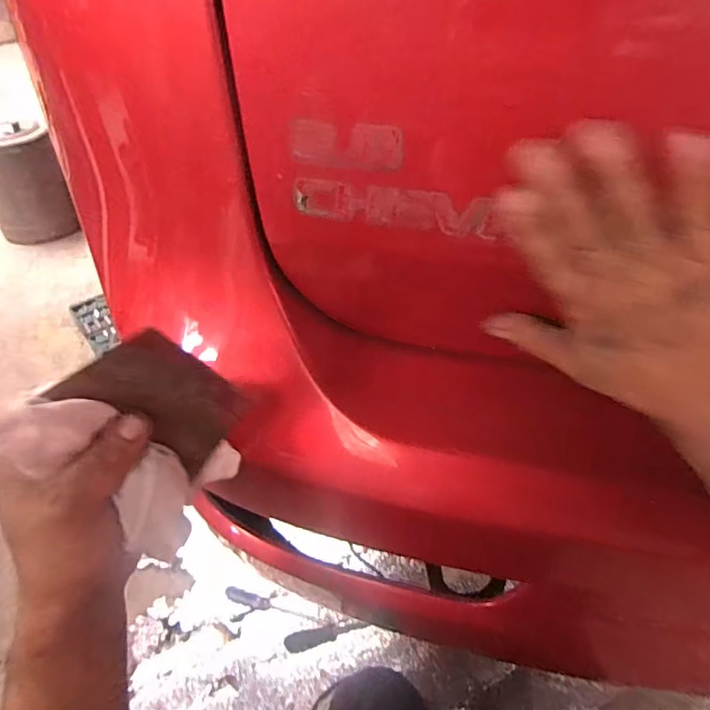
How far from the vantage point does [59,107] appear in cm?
35.7

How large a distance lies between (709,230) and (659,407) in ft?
0.310

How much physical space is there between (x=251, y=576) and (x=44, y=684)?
0.785 meters

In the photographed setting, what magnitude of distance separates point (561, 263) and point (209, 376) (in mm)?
204

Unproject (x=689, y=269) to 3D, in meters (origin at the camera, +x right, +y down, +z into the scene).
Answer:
(0.166, -0.043, 0.260)

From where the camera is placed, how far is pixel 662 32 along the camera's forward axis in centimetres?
69.3

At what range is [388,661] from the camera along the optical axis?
0.926 meters

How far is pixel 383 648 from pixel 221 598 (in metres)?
0.321

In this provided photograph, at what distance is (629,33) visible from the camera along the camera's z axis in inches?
27.97

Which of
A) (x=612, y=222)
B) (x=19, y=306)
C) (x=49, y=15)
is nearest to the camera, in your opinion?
(x=612, y=222)

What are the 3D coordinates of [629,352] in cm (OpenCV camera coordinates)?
(15.2, -0.1, 28.9)

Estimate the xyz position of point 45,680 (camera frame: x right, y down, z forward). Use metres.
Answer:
(-0.171, 0.180, 0.288)

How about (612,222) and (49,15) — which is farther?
(49,15)

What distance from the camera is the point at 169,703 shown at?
88.7 cm

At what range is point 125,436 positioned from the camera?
0.281 meters

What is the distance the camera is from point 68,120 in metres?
0.362

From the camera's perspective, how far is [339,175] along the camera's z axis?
0.285 metres

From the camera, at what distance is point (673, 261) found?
0.260 meters

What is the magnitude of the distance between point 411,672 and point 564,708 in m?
0.258

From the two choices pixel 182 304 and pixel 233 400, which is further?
pixel 182 304

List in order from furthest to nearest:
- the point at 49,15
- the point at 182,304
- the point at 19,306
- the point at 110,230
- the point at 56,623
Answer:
the point at 19,306 > the point at 182,304 > the point at 110,230 > the point at 49,15 > the point at 56,623

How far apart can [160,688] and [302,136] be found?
0.979 meters

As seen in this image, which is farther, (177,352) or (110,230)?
(110,230)
